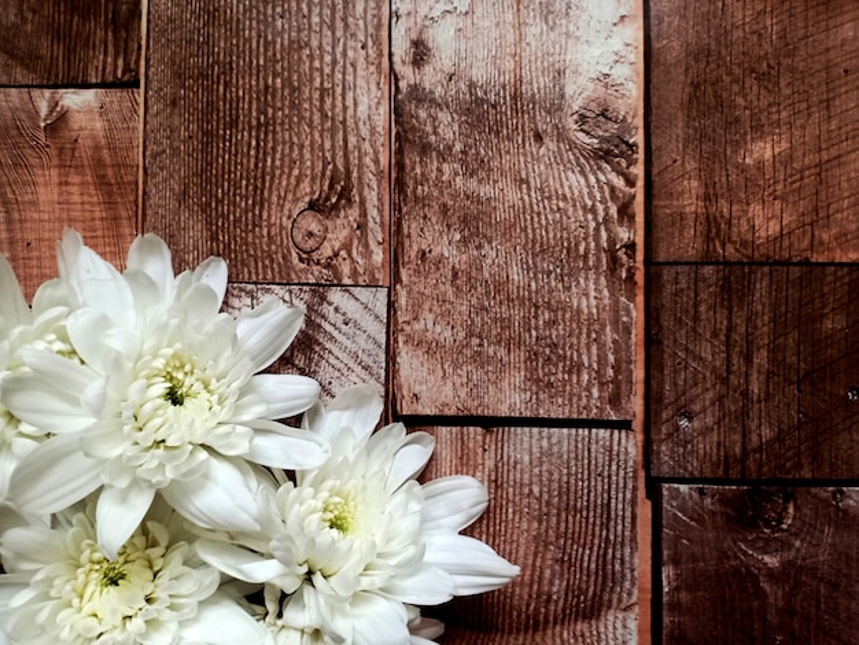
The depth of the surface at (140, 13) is 29.9 cm.
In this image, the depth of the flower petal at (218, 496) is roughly 25.9 cm.
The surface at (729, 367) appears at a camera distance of 29.7 cm.
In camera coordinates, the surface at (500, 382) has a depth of 29.5 cm.
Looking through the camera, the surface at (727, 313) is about 29.7 cm away.
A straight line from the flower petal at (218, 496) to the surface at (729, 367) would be 15.1 cm long.
